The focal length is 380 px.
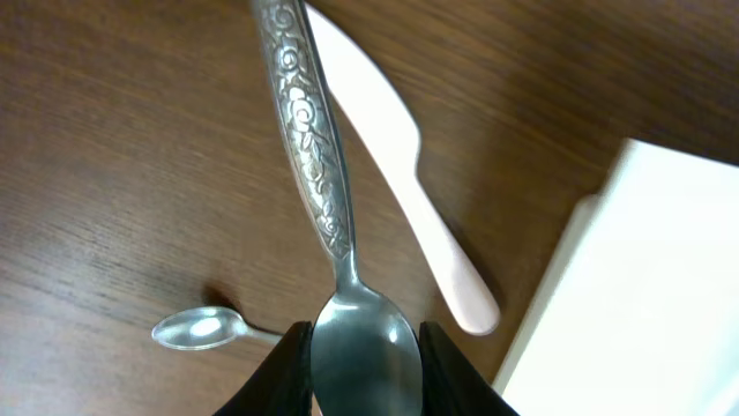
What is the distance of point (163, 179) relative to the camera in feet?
0.549

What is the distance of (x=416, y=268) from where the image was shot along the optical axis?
186 millimetres

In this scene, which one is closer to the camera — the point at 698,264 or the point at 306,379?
the point at 306,379

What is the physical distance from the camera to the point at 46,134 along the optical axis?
0.523 feet

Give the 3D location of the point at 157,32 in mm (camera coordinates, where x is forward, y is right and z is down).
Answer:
(146, -84, -69)

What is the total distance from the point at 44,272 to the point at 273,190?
0.125 meters

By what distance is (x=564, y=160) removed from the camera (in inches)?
6.59

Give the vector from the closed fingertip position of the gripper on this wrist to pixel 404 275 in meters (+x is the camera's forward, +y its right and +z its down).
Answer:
(0.092, 0.017, -0.001)

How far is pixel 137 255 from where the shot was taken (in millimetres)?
181

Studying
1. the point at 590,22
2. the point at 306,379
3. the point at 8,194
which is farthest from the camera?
the point at 8,194

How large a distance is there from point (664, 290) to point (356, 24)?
20.1 cm

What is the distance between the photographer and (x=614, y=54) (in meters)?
0.152

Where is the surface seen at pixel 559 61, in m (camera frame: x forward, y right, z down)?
(0.153, 0.077, -0.060)

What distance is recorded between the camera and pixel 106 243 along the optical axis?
0.178 m

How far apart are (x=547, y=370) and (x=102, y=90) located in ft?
0.854

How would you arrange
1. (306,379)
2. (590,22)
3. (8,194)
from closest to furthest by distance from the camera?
(306,379) → (590,22) → (8,194)

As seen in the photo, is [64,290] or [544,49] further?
[64,290]

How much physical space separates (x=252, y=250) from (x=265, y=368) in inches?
4.67

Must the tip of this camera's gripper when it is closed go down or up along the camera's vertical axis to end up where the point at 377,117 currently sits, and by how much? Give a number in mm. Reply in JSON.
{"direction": "up", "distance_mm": 72}

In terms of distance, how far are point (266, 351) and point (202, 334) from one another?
0.035 metres

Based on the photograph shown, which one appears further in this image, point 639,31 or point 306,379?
point 639,31

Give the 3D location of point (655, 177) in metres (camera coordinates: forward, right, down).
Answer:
(0.170, 0.130, -0.015)

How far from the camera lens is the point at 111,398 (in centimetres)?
21.4

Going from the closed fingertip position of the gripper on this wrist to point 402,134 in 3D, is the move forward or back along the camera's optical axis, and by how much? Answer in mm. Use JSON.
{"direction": "forward", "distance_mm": 66}

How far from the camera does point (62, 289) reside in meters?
0.187

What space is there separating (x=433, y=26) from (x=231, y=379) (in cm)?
20.8

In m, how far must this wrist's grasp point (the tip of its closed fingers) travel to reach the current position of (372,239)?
0.087
